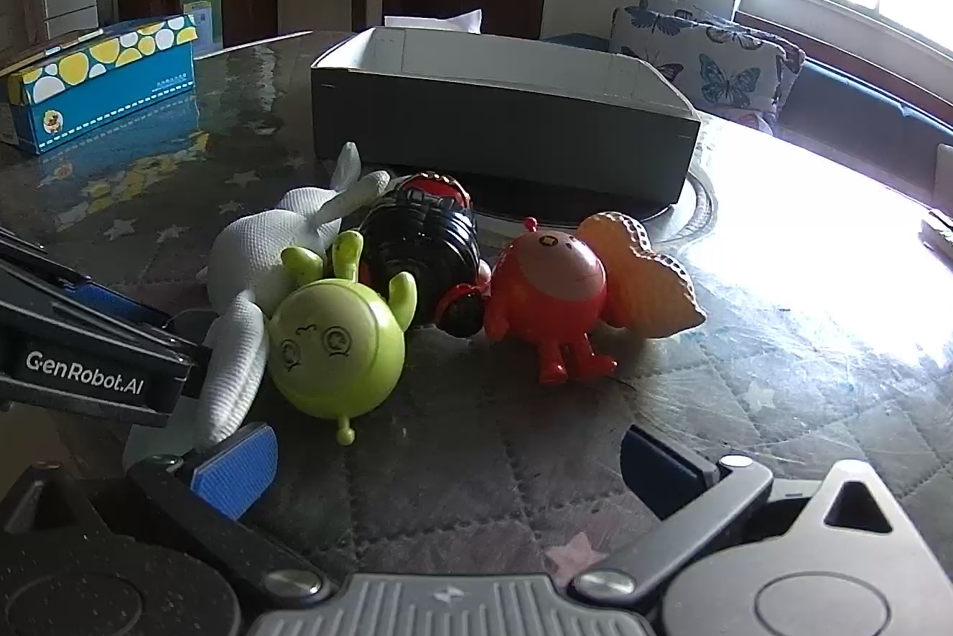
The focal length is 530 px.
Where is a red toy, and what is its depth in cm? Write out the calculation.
Pixel: (546, 289)
Edge pixels: (485, 308), (607, 293)
Apparent size = √((607 - 485)² + (308 - 293)²) = 123 px
Real size ≈ 5.2 cm
Distance from the camera = focal length · real size / apparent size = 530 · 5.2 / 123 = 22.4 cm
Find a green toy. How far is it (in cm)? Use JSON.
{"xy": [335, 338], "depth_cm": 16.5}
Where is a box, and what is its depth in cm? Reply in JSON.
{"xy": [419, 98], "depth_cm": 36.1}
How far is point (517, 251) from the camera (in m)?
0.222
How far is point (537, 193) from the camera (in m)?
0.376
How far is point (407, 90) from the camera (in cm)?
35.8
